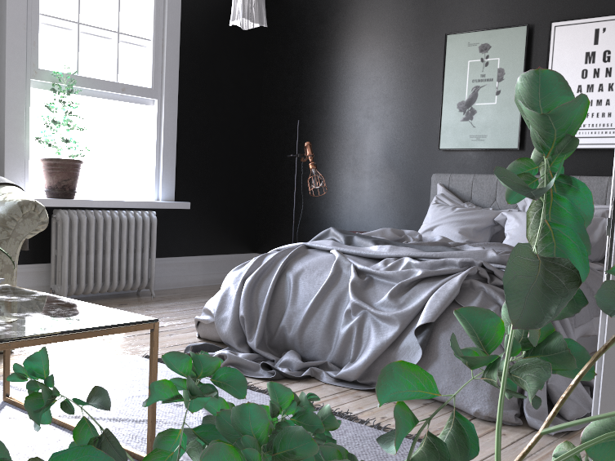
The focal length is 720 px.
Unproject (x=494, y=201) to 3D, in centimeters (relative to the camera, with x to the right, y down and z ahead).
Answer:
(164, -26, 648)

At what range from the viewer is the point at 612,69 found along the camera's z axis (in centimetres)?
599

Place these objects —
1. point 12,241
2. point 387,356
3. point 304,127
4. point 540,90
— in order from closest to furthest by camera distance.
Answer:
point 540,90 < point 387,356 < point 12,241 < point 304,127

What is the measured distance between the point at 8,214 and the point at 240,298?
1.50 m

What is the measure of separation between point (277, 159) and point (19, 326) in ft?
19.8

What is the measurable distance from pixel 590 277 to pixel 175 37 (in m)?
4.45

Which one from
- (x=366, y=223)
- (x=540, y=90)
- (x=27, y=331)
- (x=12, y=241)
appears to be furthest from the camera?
(x=366, y=223)

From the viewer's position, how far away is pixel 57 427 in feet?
9.90

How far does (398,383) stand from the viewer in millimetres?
364

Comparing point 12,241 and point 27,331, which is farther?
point 12,241

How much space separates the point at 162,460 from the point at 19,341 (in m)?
1.89

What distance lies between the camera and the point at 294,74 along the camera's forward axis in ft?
26.5

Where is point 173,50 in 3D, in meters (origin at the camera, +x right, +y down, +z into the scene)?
(-1.32, -1.78, 7.14)

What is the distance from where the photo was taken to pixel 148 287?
684 cm

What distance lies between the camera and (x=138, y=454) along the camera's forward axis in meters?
2.71

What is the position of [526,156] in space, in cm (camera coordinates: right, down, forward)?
(191, -65, 647)

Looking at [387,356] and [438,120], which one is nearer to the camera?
[387,356]

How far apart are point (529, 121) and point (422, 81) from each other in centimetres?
703

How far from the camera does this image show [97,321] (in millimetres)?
2546

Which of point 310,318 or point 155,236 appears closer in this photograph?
point 310,318

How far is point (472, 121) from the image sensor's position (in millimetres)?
6733

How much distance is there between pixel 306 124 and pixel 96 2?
257 cm

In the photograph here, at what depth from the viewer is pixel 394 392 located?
14.3 inches
